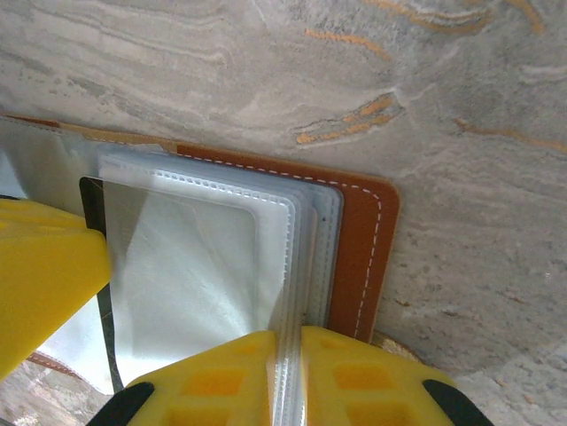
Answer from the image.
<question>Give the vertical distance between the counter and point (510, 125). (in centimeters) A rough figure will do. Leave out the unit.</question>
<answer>0</answer>
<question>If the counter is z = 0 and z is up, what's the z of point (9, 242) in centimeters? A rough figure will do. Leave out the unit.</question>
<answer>4</answer>
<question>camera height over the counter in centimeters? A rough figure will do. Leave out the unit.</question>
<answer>8</answer>
